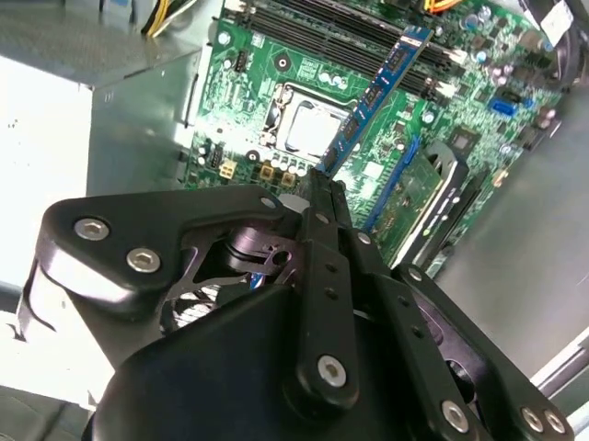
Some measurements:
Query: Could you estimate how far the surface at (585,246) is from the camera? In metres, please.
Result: 0.205 metres
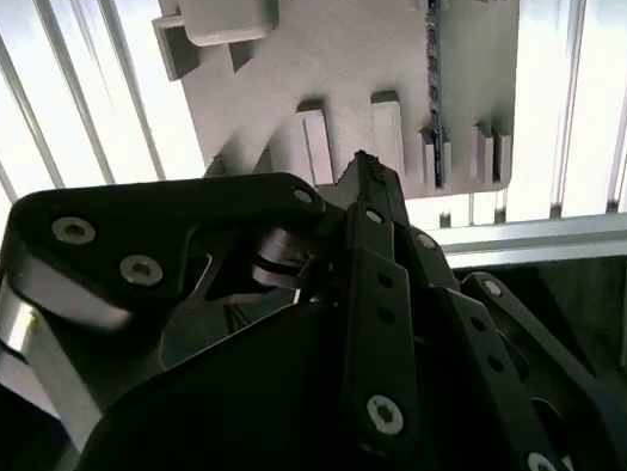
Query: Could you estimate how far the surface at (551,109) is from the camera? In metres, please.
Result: 0.292 metres
